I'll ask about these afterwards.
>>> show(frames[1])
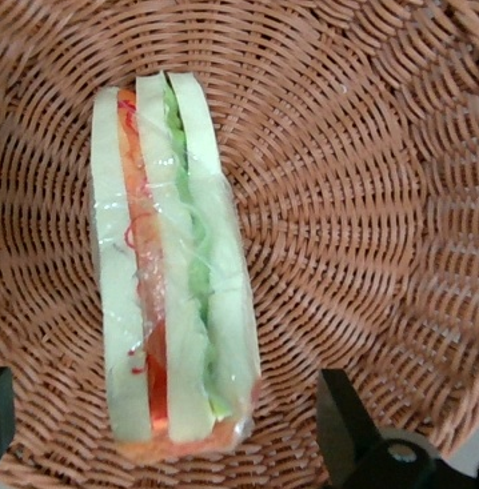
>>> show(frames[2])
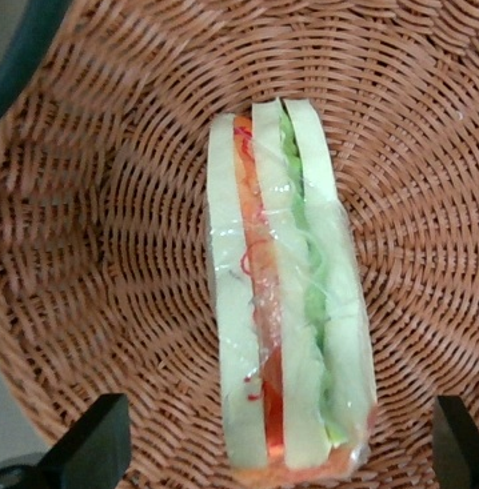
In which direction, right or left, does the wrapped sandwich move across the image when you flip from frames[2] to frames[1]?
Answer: Left.
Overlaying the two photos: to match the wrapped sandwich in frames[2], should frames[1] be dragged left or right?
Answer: Right.
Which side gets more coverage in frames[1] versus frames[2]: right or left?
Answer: Right.
